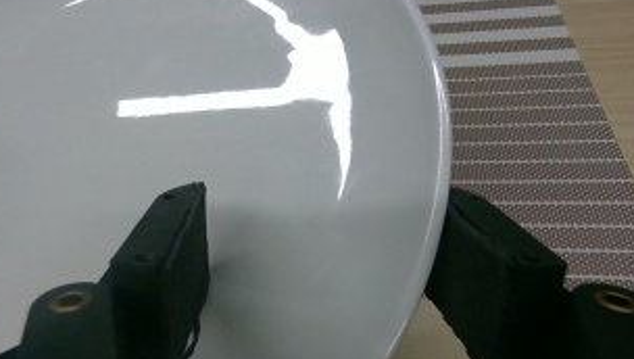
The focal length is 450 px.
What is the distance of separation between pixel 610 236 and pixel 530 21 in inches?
6.29

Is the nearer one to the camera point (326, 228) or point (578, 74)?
point (326, 228)

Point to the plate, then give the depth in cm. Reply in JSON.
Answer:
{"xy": [151, 61], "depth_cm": 14.1}

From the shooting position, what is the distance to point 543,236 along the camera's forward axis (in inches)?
8.60

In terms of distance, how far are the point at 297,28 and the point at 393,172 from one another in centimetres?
5.4

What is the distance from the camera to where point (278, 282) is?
92 millimetres

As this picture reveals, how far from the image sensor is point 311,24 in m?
0.12

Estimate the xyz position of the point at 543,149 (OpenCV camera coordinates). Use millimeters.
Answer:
(118, -16, 248)

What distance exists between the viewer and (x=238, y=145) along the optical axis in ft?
0.37

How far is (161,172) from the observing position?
118 mm

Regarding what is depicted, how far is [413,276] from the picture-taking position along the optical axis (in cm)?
8.2

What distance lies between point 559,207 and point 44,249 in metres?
0.22

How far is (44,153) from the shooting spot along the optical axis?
0.13 meters

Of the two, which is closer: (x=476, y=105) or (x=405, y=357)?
(x=405, y=357)

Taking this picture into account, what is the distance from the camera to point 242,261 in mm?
96

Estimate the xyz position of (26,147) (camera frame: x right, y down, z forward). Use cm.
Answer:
(-9.0, -1.0, 13.3)

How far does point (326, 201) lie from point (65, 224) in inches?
2.87

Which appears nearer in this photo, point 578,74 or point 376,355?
point 376,355
